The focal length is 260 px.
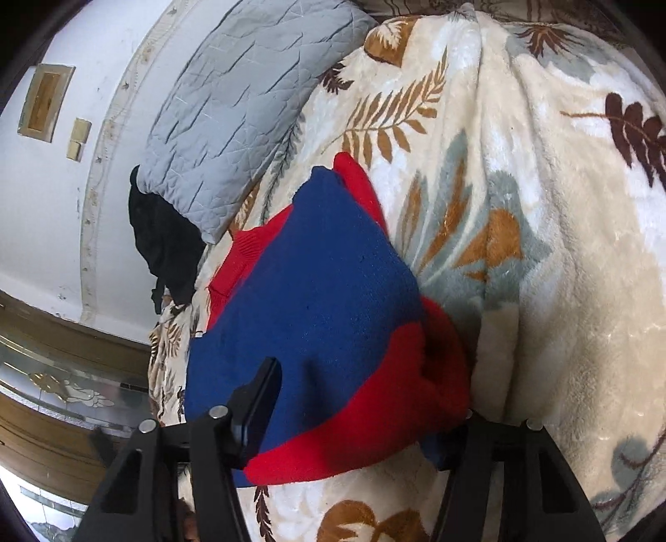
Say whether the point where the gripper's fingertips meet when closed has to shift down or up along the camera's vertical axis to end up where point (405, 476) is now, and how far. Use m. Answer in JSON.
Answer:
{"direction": "down", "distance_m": 0.054}

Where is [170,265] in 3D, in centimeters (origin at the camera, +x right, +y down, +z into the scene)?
(-45.6, -7.6, 58.8)

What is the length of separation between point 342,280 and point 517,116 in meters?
0.15

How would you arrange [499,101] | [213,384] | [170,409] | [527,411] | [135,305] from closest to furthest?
[527,411]
[499,101]
[213,384]
[170,409]
[135,305]

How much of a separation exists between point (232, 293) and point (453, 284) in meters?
0.30

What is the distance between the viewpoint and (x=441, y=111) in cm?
14.1

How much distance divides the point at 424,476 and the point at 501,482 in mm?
38

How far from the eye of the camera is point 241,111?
33.7 cm

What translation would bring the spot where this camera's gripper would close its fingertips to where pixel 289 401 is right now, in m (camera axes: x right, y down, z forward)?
(-0.034, 0.035, 0.028)

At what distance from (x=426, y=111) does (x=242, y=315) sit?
0.26 m

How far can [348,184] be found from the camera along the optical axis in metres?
0.19

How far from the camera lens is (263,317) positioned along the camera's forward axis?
21.8 centimetres

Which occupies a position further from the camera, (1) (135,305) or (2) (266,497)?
(1) (135,305)

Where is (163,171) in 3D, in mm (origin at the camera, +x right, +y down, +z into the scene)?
(-376, -263, 411)

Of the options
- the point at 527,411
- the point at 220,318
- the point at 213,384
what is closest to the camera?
the point at 527,411

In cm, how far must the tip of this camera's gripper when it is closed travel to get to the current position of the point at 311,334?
3.9

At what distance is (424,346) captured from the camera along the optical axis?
0.342 feet

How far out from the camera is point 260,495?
0.18 meters

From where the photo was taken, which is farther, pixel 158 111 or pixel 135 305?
pixel 135 305

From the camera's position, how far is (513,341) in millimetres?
76

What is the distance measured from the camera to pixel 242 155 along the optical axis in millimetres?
372

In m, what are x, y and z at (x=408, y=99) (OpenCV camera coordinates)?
(0.066, -0.182, 0.183)

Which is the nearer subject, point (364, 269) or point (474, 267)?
point (474, 267)

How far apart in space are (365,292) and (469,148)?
10.4 cm

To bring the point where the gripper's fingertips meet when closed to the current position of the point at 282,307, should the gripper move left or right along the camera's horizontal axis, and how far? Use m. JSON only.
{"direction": "left", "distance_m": 0.045}

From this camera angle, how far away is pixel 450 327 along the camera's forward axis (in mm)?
104

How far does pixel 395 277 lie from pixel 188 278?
2.128ft
